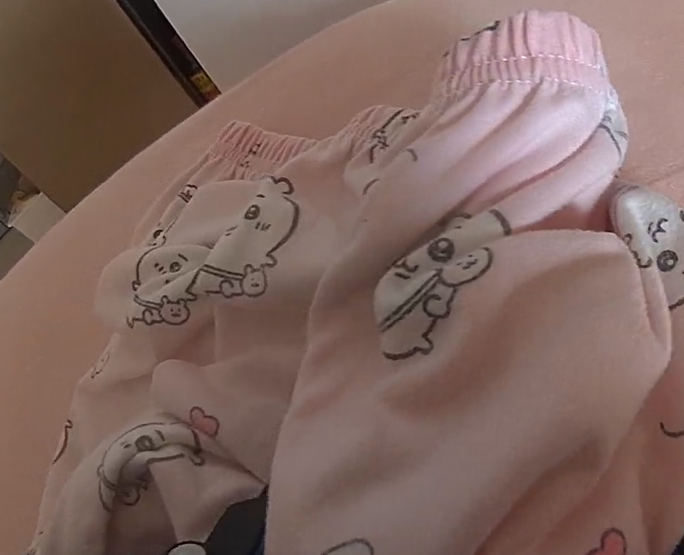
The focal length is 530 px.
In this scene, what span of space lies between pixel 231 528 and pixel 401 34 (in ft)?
0.807

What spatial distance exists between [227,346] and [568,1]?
0.222 metres

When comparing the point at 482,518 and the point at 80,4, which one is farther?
the point at 80,4

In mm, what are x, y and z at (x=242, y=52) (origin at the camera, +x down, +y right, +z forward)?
(-549, -269, 1211)

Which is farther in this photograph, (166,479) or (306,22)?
(306,22)

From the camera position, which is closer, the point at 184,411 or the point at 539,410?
the point at 539,410

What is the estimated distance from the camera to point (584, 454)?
2.91 inches

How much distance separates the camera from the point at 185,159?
0.282 metres

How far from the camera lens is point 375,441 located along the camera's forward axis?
0.283ft

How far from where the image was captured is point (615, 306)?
81mm

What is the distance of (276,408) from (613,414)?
0.078 m

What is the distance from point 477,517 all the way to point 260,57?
4.335 ft

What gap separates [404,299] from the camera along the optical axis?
9.7 cm

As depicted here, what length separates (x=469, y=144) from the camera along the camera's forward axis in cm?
10.3

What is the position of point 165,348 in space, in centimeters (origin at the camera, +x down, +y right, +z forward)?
(2.0, -5.4, 15.2)

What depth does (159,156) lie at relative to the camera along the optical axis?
0.988 feet

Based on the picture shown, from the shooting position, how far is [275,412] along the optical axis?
0.123m

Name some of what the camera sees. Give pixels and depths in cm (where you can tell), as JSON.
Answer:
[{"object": "cuff", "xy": [525, 52]}, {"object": "pants", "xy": [473, 386], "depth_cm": 8.4}]
